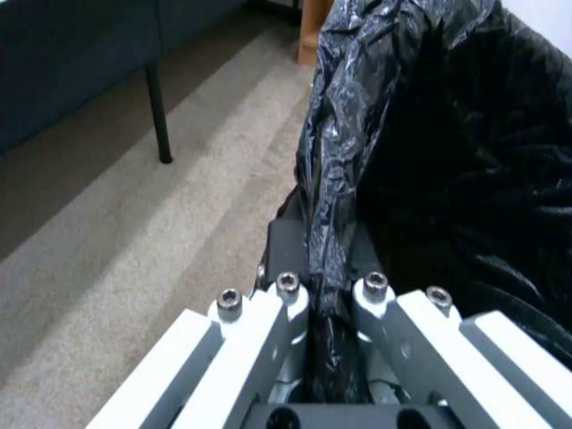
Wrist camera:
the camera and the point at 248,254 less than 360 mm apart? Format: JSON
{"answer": false}
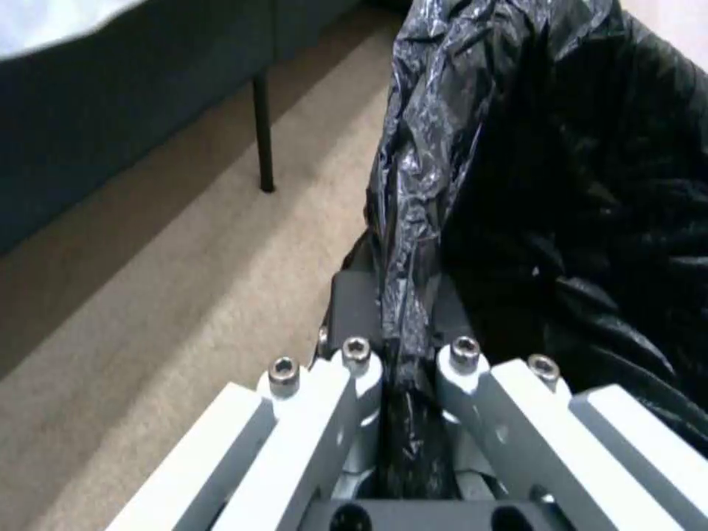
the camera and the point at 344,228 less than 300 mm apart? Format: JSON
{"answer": false}
